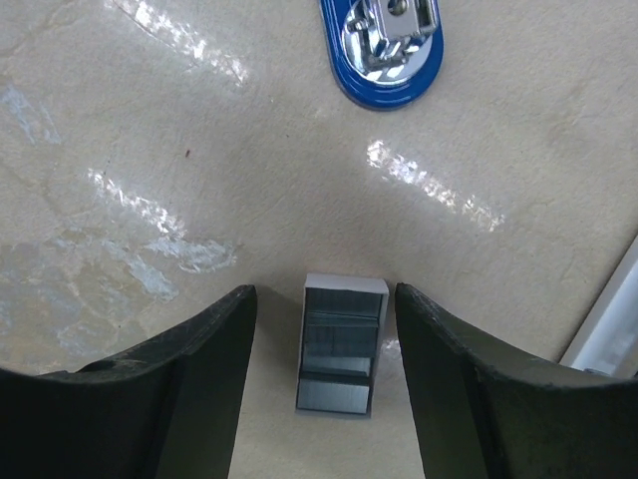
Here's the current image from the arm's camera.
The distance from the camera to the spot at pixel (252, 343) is 15.7 centimetres.
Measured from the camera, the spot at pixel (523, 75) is 13.4 centimetres away.
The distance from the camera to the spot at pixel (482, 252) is 14.9 centimetres.
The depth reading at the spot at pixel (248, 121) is 13.7 centimetres.
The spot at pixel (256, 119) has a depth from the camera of 13.7 centimetres.
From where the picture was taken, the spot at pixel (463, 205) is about 14.4 centimetres away.
